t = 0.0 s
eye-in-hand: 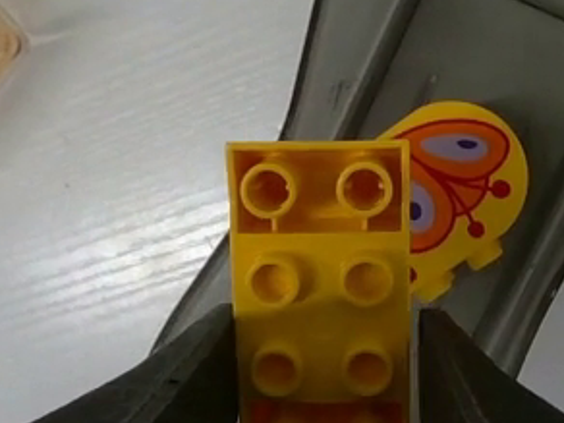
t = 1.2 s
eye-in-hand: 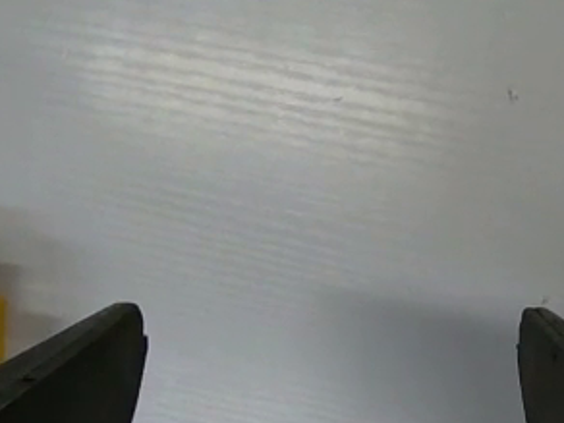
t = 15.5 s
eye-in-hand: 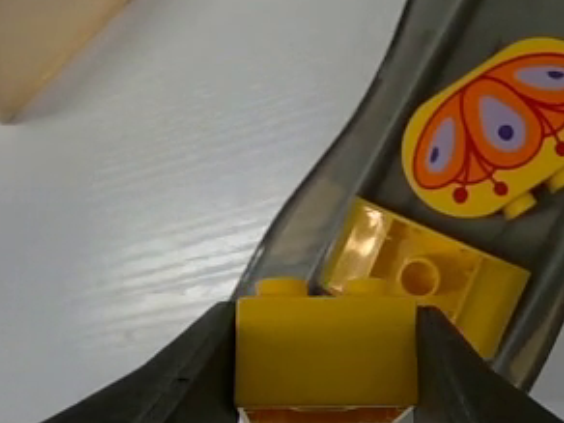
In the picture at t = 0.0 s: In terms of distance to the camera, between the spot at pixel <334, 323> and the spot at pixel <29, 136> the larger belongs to the spot at pixel <29, 136>.
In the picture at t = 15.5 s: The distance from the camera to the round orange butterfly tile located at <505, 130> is 8.5 inches.
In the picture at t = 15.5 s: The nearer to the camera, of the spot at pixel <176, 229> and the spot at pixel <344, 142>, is the spot at pixel <344, 142>.
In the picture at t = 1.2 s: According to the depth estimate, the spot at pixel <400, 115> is 9.0 inches from the camera.
